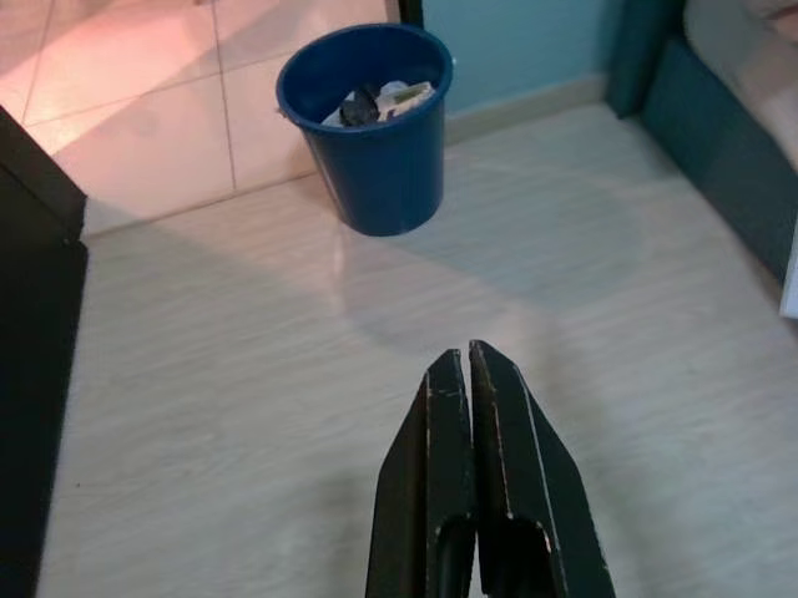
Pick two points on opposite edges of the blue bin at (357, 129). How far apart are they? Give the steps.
True size ≈ 23.1 cm
Opposite edges: (302, 129), (443, 129)
Apparent size = 443 − 302 = 141 px
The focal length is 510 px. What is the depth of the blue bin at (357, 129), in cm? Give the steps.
Distance from the camera = focal length × true size / apparent size = 510 × 23.1 / 141 = 83.6 cm
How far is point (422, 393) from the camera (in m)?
0.09
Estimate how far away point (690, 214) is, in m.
0.90
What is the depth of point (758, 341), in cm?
78.0
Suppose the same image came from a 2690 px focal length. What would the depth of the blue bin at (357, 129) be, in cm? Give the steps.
Distance from the camera = focal length × true size / apparent size = 2690 × 23.1 / 141 = 440.7 cm
